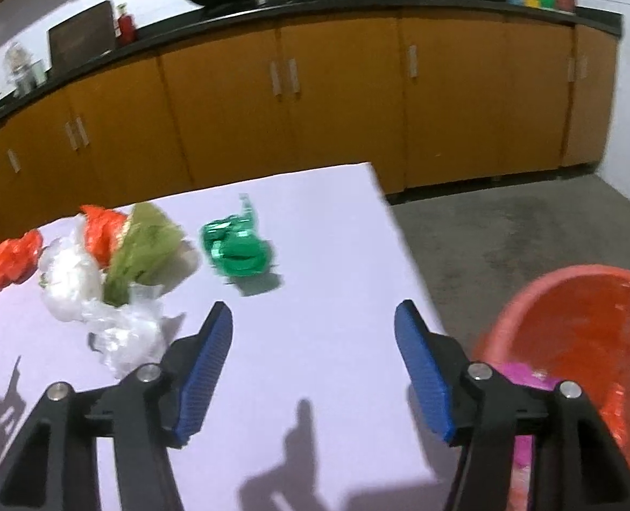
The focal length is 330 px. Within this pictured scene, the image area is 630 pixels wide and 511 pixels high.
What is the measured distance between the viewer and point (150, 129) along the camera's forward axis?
0.947 metres

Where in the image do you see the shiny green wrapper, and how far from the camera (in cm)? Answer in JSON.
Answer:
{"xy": [239, 250], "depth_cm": 26.8}

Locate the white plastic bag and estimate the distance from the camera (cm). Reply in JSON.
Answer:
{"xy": [72, 280], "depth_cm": 20.0}

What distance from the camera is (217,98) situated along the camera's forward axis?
0.914 m

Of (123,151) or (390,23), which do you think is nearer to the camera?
(390,23)

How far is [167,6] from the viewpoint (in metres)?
1.078

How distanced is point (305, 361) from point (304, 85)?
920 mm

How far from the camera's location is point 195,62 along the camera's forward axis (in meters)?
0.829

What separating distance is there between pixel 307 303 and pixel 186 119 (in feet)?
3.054

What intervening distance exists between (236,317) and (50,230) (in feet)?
1.394

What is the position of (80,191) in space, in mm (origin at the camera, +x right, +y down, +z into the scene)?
(-926, -232, 1047)

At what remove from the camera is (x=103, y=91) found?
830mm

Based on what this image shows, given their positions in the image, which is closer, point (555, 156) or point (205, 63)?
point (205, 63)

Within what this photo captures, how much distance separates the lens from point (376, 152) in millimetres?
1089

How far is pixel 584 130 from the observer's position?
41.33 inches

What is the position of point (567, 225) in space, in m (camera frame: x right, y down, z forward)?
(0.980, -0.091, 1.001)

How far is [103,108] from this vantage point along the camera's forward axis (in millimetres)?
866

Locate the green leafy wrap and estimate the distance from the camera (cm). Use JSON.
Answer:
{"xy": [144, 247], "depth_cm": 25.7}

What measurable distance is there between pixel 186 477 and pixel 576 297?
356 millimetres

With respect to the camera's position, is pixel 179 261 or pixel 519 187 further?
pixel 519 187
